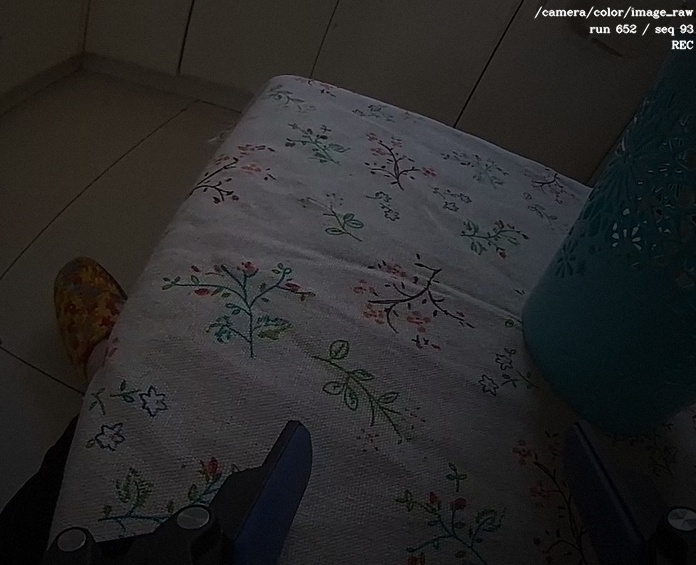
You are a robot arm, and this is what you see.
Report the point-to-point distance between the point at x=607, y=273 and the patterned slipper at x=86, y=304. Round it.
22 inches.
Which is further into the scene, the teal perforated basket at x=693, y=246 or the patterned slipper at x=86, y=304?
The patterned slipper.
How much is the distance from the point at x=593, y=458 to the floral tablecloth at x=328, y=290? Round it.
5 inches.
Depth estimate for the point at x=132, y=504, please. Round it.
4 inches.
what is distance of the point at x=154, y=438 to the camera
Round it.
5 inches.
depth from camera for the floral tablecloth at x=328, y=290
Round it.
7 inches.
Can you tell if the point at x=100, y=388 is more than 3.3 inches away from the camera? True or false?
True.
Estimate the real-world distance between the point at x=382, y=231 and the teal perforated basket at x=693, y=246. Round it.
6 inches.
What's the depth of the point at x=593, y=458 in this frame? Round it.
3 inches.
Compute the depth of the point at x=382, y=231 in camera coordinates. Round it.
9 inches.
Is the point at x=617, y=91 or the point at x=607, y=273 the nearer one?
The point at x=607, y=273.
